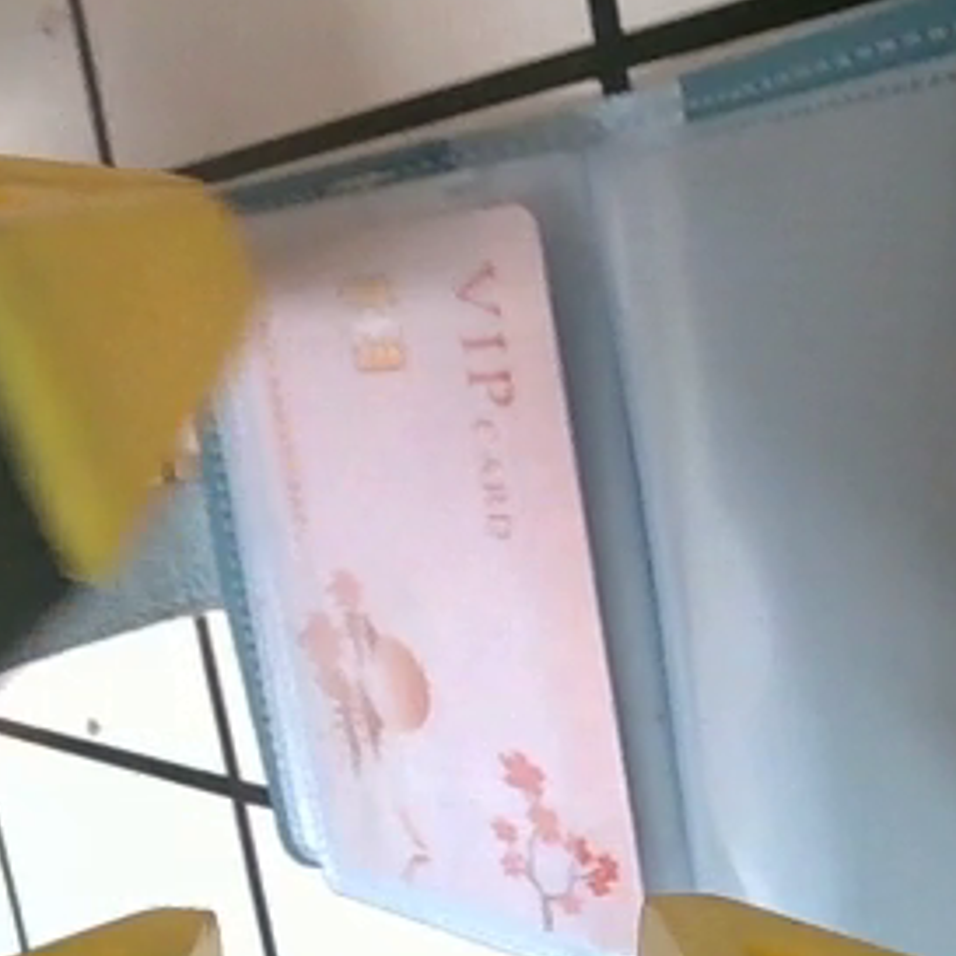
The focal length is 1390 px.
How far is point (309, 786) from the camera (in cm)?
20.1
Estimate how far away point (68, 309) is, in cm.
11.8
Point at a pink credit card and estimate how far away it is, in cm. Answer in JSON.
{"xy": [435, 607], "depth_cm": 16.9}
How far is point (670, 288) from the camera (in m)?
0.138
